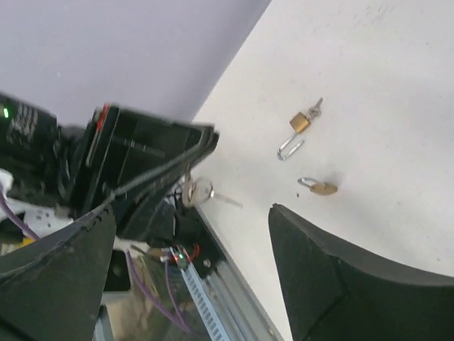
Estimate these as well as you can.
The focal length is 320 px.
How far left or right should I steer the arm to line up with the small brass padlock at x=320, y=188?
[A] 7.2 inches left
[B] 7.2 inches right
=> B
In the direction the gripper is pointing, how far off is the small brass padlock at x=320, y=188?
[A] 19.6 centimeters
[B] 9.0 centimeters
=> A
